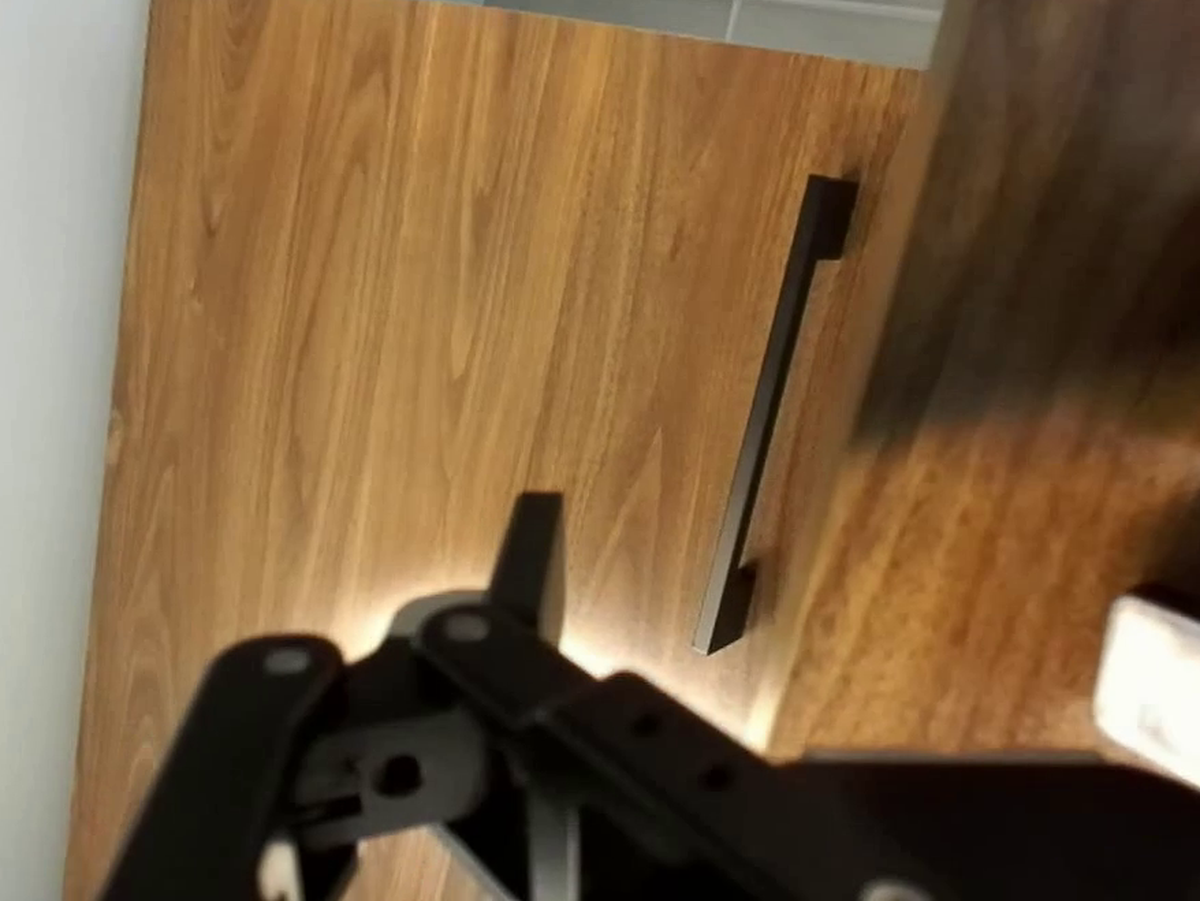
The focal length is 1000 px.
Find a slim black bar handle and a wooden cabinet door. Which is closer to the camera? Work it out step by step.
Slim black bar handle: at (771, 409), depth ≈ 43.2 cm
Wooden cabinet door: at (417, 326), depth ≈ 58.1 cm
Compare the depths: 43.2 < 58.1
Closer: slim black bar handle
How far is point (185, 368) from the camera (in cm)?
70.3
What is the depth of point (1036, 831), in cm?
8.6
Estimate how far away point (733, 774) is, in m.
0.084
